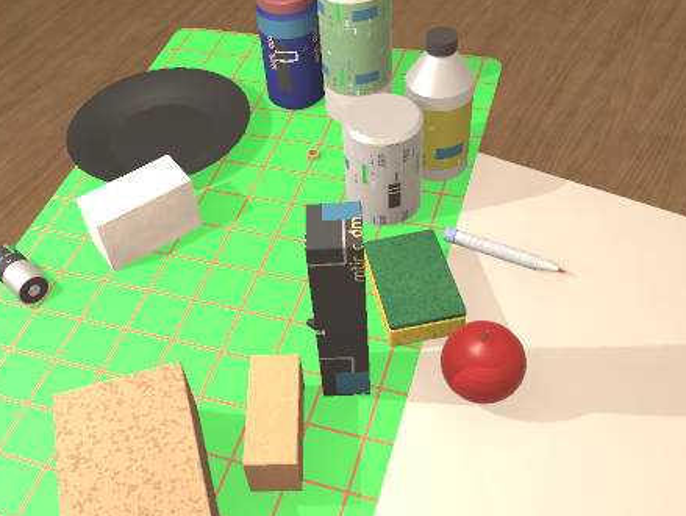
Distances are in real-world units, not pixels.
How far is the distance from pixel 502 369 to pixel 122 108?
22.19 inches

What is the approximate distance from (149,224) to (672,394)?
0.48m

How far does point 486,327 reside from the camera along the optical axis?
2.051 ft

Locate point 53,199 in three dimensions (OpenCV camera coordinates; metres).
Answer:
(-0.314, -0.064, 0.841)

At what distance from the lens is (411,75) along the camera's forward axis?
763mm

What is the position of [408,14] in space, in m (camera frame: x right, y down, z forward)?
(0.208, -0.776, 2.567)

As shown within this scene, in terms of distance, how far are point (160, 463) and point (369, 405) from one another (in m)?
0.18

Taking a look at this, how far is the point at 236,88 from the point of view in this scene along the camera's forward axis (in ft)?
3.01

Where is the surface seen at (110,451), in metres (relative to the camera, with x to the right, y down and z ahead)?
(-0.166, 0.138, 0.552)

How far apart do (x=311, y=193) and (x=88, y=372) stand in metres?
0.29

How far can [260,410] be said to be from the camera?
0.60 meters

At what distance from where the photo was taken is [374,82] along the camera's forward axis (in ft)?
2.81

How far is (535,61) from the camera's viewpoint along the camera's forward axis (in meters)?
2.35

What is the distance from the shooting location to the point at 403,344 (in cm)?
68.7

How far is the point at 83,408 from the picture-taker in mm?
576

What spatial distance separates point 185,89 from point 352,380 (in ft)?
1.54

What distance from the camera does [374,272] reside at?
706 mm
